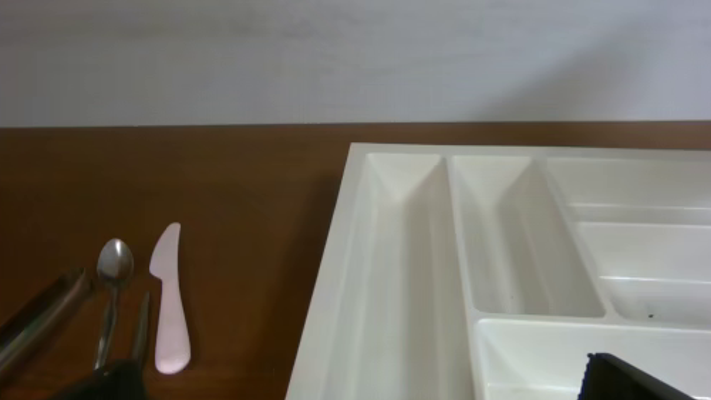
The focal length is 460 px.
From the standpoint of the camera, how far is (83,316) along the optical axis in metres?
0.339

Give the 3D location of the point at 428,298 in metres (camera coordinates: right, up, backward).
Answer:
(0.055, -0.074, -0.344)

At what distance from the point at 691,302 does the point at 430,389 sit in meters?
0.211

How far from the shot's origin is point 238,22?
21.81 inches

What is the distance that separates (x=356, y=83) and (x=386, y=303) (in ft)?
1.079

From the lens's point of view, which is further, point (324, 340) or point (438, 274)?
point (438, 274)

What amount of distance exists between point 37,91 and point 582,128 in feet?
2.308

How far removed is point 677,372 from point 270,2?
1.698 ft

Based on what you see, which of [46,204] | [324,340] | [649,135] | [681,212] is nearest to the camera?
[324,340]

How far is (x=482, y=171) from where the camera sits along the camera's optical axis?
0.422 meters

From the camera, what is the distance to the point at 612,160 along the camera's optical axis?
0.412 meters

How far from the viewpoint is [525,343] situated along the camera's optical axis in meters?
0.256

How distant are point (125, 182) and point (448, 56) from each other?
0.395 meters

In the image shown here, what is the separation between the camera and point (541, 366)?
263 millimetres

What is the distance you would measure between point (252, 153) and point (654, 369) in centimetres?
44.5

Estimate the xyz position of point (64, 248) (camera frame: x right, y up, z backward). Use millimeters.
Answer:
(-256, -43, -409)

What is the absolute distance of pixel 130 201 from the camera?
46.9 cm

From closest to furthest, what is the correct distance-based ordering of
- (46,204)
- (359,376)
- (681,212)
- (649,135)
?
1. (359,376)
2. (681,212)
3. (46,204)
4. (649,135)

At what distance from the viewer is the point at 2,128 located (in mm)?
640

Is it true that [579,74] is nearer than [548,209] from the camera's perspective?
No

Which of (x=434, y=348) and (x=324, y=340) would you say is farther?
(x=434, y=348)

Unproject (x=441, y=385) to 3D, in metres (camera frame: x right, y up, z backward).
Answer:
(0.053, -0.114, -0.280)

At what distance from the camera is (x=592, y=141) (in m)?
0.544
